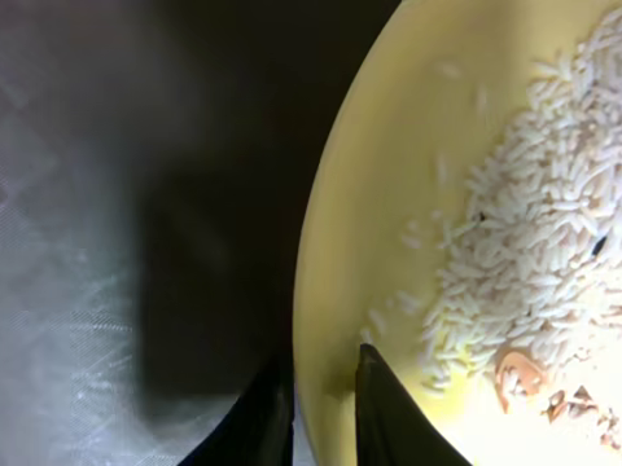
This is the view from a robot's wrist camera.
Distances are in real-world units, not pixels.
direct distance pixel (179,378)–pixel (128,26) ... 7.7 cm.
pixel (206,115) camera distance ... 8.9 cm.
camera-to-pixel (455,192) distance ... 10.3 cm.
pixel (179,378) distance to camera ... 9.8 cm.
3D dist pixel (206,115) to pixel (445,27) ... 5.6 cm.
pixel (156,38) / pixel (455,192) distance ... 7.5 cm.
